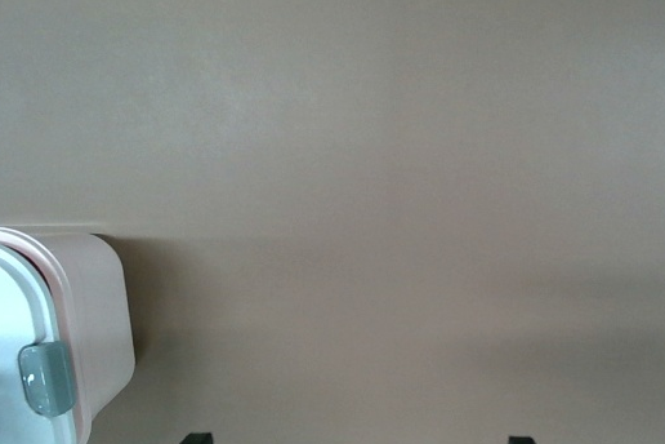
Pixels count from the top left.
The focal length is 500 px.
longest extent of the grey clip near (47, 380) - 3 in
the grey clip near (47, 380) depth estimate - 17 in
